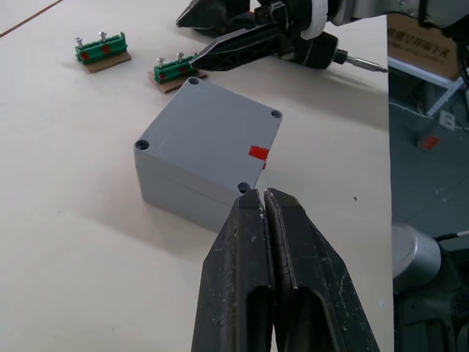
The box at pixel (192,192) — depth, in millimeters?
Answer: 172 mm
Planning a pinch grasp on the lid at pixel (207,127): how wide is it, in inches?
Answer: 2.8 in
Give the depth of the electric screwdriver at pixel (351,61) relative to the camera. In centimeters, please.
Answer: 32.8 cm
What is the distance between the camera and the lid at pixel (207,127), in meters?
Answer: 0.179 m
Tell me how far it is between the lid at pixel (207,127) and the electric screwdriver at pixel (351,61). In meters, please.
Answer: 0.233 m
